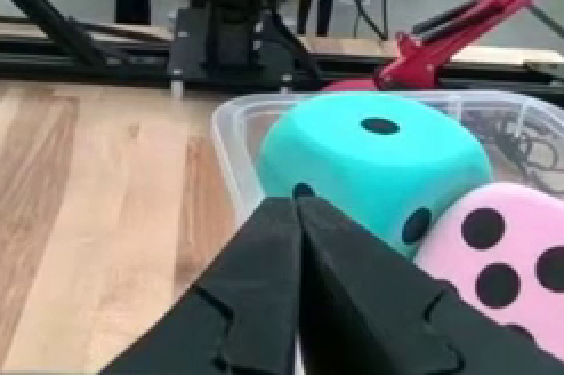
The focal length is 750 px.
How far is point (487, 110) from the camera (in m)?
0.401
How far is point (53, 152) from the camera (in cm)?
61.6
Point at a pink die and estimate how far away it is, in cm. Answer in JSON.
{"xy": [535, 259], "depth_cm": 26.8}
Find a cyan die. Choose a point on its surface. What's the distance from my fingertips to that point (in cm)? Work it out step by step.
Where the fingertips would meet: pixel (297, 225), depth ≈ 10.9 cm
Cyan die: pixel (368, 152), depth ≈ 30.7 cm
Forward = object depth - fingertip depth = 30.7 - 10.9 = 19.8 cm
Right of the fingertips ≈ 4.9 cm
Down from the fingertips ≈ 0.4 cm
Distance = sqrt(forward^2 + right^2 + down^2) = sqrt(19.8^2 + 4.9^2 + 0.4^2) = 20.4 cm
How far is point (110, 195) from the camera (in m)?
0.563
